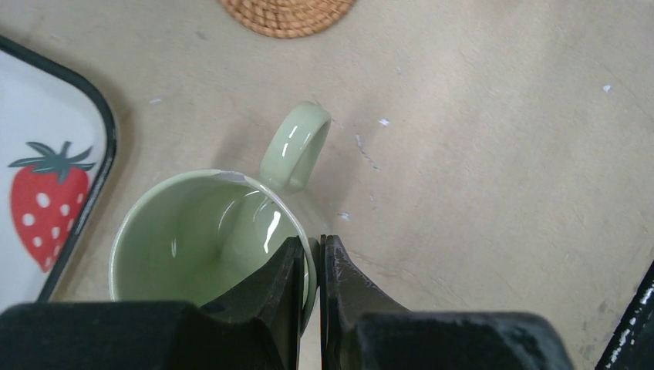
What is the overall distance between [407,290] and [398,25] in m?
0.19

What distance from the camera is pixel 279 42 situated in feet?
0.74

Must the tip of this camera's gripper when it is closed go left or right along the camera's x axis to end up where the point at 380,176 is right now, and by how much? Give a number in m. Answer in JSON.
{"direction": "right", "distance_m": 0.042}

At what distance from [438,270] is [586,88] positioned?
170mm

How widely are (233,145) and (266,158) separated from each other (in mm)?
99

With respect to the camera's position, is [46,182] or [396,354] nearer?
[396,354]

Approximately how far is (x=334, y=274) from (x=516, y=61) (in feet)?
0.73

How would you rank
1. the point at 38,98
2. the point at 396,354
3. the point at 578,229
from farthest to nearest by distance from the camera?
the point at 578,229
the point at 38,98
the point at 396,354

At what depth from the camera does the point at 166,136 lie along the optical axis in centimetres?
22.5

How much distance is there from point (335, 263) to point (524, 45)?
0.23 meters

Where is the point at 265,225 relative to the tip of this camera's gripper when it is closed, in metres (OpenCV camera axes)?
(-0.033, -0.002, 0.056)

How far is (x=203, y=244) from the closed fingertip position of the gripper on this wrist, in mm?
68

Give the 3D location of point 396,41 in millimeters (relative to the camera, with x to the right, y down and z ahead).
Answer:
(45, -102, 229)

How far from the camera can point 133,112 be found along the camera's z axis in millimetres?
222

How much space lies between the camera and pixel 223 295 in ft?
0.27

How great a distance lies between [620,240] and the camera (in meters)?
0.25

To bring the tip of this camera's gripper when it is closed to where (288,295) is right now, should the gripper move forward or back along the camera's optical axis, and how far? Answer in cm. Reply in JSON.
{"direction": "back", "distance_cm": 5.7}

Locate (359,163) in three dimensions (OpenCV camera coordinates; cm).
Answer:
(1.9, -1.7, 23.3)

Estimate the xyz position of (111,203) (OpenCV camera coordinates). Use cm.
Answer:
(-15.1, 1.0, 22.5)

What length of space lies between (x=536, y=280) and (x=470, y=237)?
62 mm

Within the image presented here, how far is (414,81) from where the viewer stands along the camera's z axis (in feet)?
0.76

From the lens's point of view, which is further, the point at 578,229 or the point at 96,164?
the point at 578,229

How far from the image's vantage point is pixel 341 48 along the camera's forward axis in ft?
0.74

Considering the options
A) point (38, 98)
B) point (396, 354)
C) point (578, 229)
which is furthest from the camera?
point (578, 229)

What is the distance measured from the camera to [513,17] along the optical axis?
0.23 meters

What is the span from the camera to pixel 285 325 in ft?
0.29

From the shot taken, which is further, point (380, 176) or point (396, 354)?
point (380, 176)
